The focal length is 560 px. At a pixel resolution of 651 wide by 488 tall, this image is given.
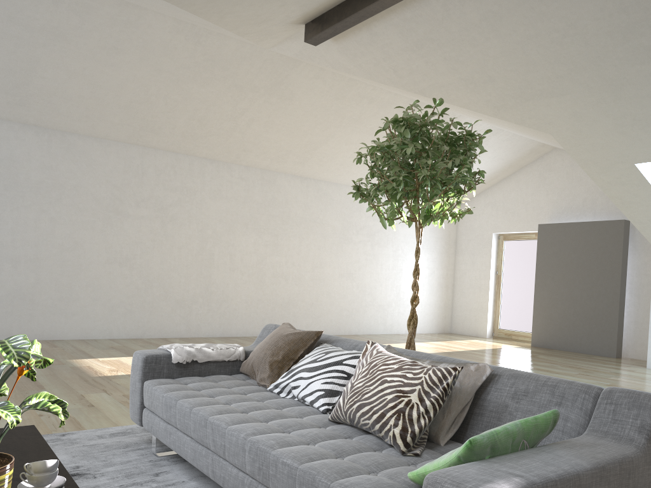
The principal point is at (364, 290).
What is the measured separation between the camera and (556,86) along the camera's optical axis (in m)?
5.55

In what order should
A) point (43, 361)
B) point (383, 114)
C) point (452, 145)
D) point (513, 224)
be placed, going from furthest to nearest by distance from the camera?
point (513, 224), point (383, 114), point (452, 145), point (43, 361)

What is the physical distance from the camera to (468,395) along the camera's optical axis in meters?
2.15

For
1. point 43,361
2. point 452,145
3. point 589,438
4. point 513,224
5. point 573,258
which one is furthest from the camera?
point 513,224

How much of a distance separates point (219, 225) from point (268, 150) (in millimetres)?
1411

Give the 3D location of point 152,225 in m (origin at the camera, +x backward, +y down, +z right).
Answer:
(-8.24, -0.95, -3.10)

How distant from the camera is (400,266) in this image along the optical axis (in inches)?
445

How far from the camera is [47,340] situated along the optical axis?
24.4ft

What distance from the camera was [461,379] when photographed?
2172 millimetres

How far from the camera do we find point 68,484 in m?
1.71

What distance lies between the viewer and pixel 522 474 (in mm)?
1381

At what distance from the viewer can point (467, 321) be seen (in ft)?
39.3

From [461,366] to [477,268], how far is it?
32.3ft

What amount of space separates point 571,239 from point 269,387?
8.16 m

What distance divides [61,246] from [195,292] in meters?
1.95

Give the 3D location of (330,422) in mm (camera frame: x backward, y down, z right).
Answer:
(-2322, 544, -141)

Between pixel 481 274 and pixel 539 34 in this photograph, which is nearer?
pixel 539 34

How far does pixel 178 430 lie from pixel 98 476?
45 cm

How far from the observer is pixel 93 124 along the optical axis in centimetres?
743

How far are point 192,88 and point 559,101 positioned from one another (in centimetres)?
441

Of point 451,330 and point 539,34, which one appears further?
point 451,330

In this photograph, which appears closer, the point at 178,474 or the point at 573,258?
the point at 178,474

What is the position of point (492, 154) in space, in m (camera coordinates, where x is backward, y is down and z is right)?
(-10.23, -2.48, 2.32)
